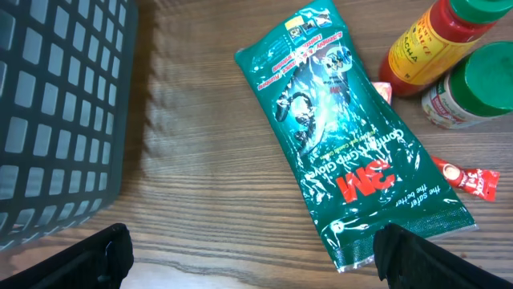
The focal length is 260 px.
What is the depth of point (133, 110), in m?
0.37
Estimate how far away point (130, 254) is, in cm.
9.7
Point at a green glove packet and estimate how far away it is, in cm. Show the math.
Location: (345, 152)
Edges: (296, 178), (396, 113)
Size in pixels = √((396 − 296)² + (178 − 113)²) = 119 px
Real size ≈ 12.8 cm
Depth = focal length × real size / size in pixels = 260 × 12.8 / 119 = 28.0 cm
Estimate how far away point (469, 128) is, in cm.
30.7
